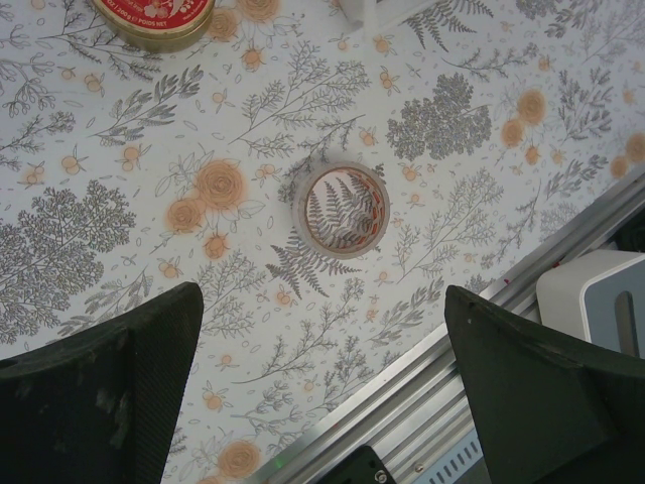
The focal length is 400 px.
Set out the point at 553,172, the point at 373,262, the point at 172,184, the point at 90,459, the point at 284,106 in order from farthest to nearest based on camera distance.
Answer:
the point at 553,172, the point at 373,262, the point at 284,106, the point at 172,184, the point at 90,459

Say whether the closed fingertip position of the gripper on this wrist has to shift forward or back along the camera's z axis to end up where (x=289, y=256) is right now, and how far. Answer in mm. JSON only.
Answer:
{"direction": "forward", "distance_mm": 236}

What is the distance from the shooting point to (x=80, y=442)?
72mm

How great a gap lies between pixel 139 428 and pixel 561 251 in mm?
526

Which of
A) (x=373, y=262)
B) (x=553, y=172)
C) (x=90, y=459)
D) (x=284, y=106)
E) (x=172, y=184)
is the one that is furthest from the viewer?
(x=553, y=172)

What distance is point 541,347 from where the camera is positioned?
0.087 metres

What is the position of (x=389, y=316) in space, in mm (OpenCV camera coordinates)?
(76, 78, 423)

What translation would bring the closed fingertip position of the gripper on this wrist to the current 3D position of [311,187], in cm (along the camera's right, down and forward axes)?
(-0.7, -7.0, 21.2)

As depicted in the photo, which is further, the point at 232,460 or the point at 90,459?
the point at 232,460

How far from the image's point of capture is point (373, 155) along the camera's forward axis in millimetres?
403

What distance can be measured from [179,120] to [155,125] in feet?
0.068

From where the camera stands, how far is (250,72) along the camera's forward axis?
361 millimetres

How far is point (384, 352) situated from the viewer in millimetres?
425

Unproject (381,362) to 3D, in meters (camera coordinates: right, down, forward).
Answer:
(0.068, 0.129, 0.424)

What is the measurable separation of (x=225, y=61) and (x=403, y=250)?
0.835 ft

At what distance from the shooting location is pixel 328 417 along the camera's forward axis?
41.2cm

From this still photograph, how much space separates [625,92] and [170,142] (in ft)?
1.817

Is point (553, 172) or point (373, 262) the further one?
point (553, 172)

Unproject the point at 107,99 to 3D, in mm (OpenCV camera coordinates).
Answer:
(-177, -120, 328)

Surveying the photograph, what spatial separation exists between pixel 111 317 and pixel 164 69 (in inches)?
8.68

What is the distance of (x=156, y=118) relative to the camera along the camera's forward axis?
1.117ft

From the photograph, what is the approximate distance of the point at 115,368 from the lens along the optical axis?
8.5 centimetres

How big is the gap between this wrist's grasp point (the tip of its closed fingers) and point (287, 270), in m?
0.239

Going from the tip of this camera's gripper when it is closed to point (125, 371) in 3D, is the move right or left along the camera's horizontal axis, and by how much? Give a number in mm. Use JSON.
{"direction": "left", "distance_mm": 45}

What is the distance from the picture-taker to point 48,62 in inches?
12.34

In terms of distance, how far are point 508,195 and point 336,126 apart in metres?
0.223
